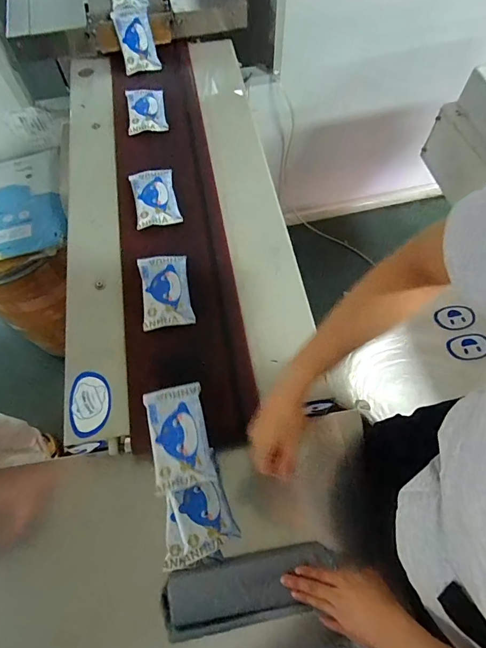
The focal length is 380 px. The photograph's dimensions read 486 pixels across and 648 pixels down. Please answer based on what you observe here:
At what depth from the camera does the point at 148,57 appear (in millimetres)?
947

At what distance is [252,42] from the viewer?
3.672ft

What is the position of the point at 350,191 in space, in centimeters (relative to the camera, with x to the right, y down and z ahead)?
(49.6, -61.4, 176.3)

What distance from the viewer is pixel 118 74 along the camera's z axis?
935 mm

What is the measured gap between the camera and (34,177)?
1091 mm

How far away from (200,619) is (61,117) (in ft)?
4.16

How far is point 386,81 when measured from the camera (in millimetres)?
1285

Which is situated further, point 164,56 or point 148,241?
point 164,56

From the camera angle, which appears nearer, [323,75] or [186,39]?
[186,39]

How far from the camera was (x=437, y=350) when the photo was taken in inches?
35.16

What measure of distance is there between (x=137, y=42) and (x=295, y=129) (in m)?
0.63

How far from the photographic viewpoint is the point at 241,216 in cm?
81.2

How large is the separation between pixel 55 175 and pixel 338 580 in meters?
1.19

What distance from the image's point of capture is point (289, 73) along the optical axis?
114.5 centimetres

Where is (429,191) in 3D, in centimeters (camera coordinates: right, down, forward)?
(90.5, -64.3, 185.1)

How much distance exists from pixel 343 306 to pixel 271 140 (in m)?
1.16

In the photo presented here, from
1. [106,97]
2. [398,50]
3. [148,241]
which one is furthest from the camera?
[398,50]

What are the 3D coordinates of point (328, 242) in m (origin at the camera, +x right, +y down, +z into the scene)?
(0.389, -0.368, 1.730)

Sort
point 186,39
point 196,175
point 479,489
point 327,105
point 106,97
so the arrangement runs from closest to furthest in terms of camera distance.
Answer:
point 479,489, point 196,175, point 106,97, point 186,39, point 327,105

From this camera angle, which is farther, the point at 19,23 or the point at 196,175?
the point at 19,23

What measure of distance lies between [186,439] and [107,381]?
16.9cm

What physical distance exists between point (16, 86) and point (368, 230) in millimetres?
1444

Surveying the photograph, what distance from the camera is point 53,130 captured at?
3.718ft
